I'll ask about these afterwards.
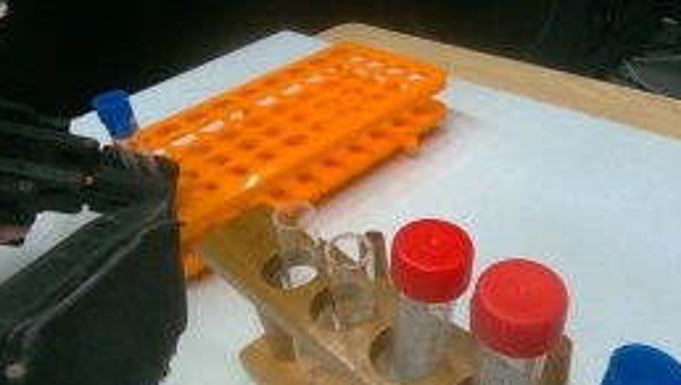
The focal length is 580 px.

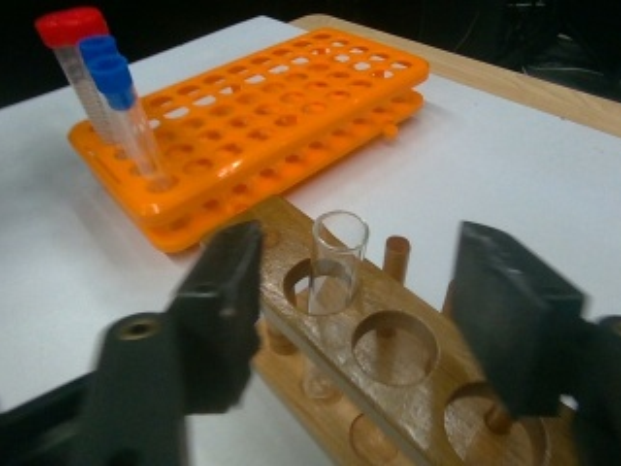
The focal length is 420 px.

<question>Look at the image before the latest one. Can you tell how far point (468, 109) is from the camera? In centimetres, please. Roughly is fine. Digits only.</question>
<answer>46</answer>
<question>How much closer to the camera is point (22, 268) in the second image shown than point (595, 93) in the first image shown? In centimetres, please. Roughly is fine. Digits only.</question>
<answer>23</answer>
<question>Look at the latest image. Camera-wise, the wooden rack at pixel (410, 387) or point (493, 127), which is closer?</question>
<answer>wooden rack at pixel (410, 387)</answer>
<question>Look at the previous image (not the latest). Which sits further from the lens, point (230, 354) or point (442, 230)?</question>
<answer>point (230, 354)</answer>
